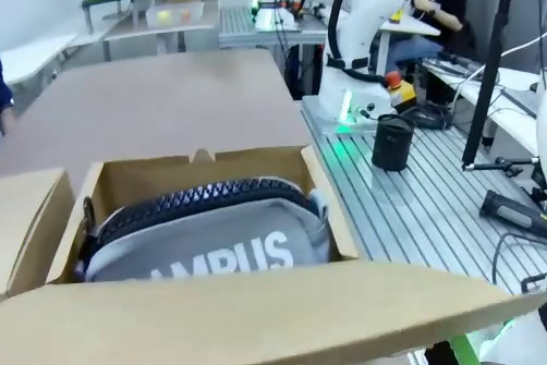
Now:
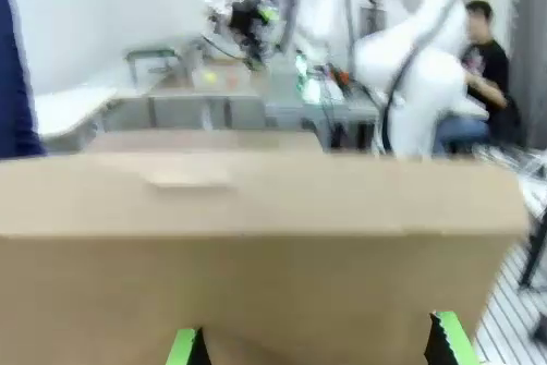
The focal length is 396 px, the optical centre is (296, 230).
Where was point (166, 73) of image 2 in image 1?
[120, 18]
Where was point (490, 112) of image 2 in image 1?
[445, 34]
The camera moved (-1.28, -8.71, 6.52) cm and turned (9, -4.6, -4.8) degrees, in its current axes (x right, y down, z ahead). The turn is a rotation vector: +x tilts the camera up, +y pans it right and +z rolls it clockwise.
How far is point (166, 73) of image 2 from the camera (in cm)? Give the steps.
In image 1: (120, 18)
Lens distortion: too large to triangulate
Depth by eye ≈ 217.1 cm
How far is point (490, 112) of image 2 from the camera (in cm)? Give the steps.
In image 1: (445, 34)
Lens distortion: too large to triangulate
Depth by eye ≈ 221.8 cm
